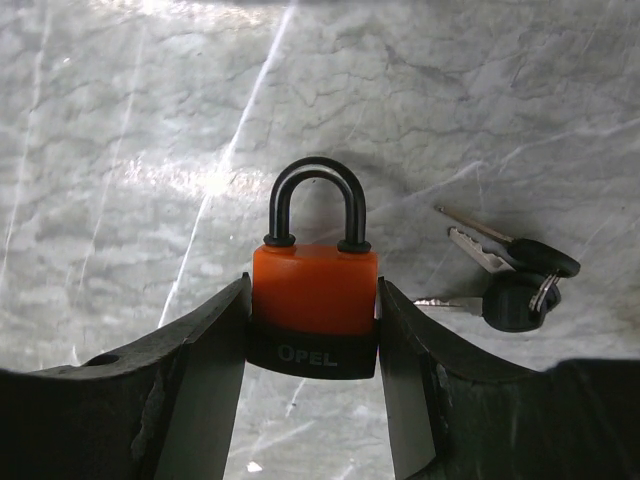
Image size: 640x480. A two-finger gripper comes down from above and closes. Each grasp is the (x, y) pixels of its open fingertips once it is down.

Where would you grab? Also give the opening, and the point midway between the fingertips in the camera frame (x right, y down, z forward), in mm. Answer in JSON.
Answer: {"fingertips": [[507, 355], [549, 186]], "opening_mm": 79, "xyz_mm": [80, 17, 158]}

